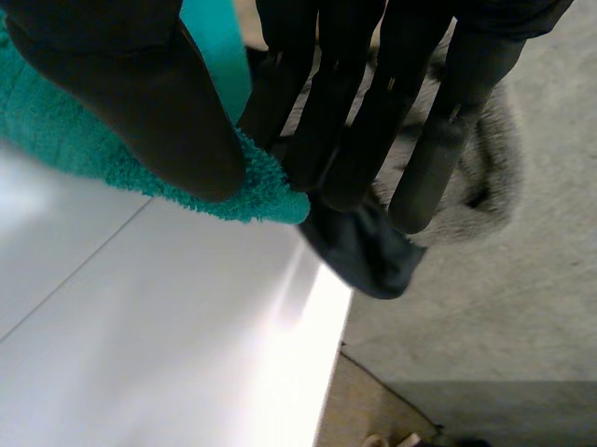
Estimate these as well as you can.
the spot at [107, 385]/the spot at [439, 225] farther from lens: spot at [439, 225]
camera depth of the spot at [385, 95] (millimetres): 133
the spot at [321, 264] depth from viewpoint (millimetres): 218
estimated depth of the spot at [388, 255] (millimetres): 217
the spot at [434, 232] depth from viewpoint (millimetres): 207
